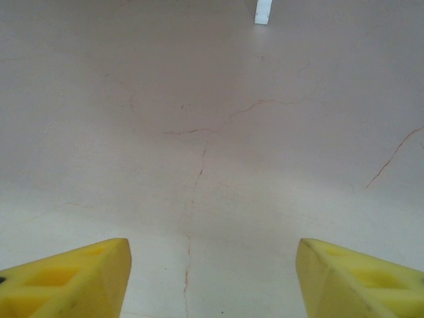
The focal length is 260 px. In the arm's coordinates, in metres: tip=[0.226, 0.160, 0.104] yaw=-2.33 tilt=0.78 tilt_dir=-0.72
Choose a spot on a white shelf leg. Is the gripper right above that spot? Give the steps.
White shelf leg: pixel (262, 12)
Spot straight below the gripper: (218, 247)
Error right in the image ~ 0.038 m
Error up in the image ~ 0.191 m
Image right, in the arm's axes = (cos(yaw), sin(yaw)) = (cos(-2.33), sin(-2.33)) = (-0.688, -0.725)
Image up, in the arm's axes = (-sin(yaw), cos(yaw)) = (0.725, -0.688)
Move = error right * image right + error up * image up = 0.038 * (-0.688, -0.725) + 0.191 * (0.725, -0.688) = (0.112, -0.159) m
Goal = tip + move = (0.226, 0.160) + (0.112, -0.159) = (0.338, 0.001) m
Length of the move = sqrt(0.112**2 + (-0.159)**2) = 0.194 m
Lined up (within 0.02 m)? 0.194 >= 0.02, so no
